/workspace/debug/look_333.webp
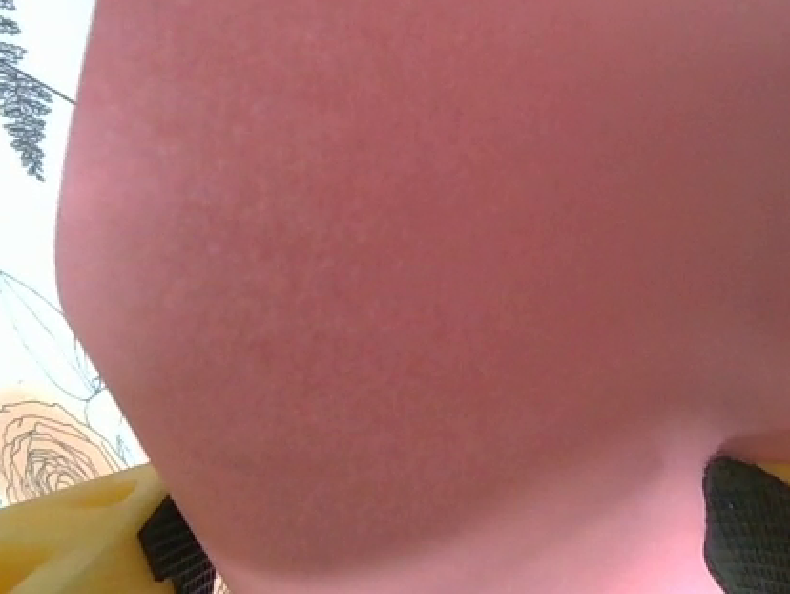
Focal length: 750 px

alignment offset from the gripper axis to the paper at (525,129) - right by 0.00 meters, then up by 0.05 meters
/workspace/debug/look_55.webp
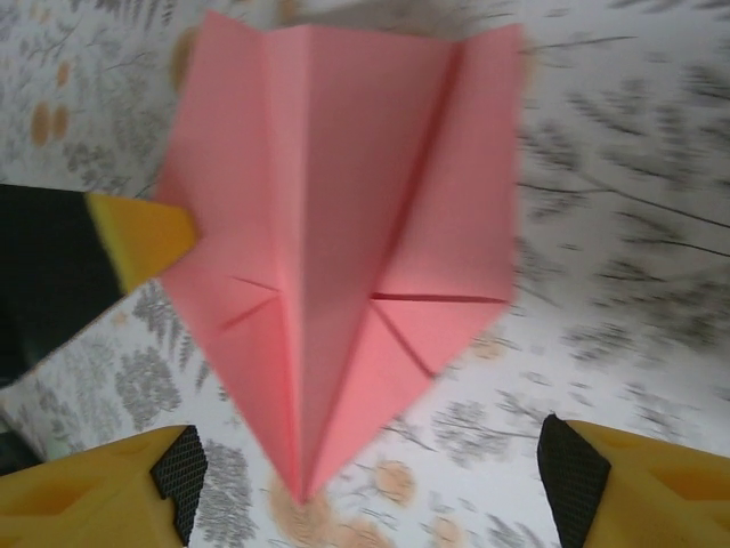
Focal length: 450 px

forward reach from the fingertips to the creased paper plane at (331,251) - 0.09 meters
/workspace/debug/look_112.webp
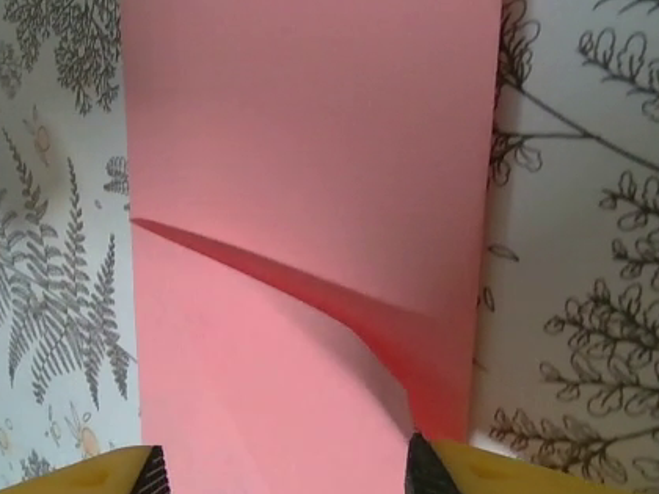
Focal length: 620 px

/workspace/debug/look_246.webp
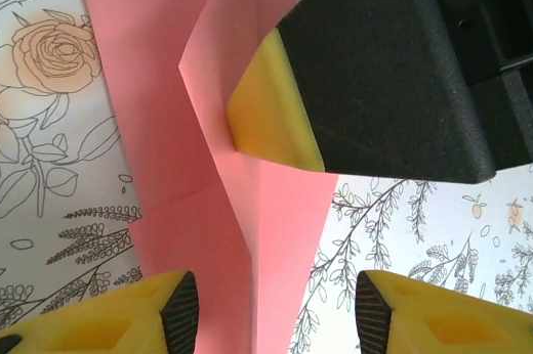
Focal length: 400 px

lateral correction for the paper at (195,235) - left
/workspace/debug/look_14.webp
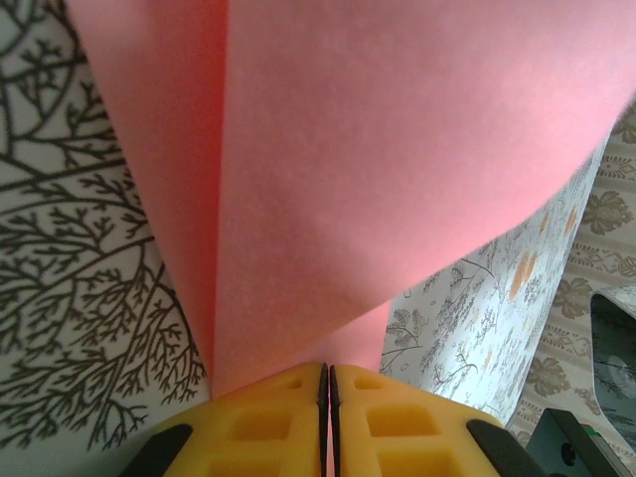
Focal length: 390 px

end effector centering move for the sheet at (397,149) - right by 0.01 meters, then up by 0.05 meters
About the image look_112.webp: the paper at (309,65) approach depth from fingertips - 0.05 meters
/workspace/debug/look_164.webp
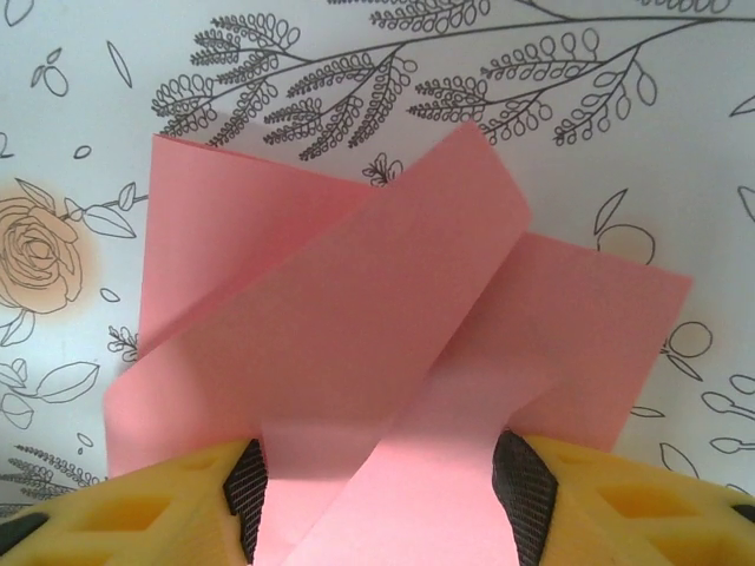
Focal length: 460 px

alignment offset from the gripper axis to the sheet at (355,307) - left by 0.01 meters, then up by 0.03 meters
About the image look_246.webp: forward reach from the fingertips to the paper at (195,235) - 0.04 meters
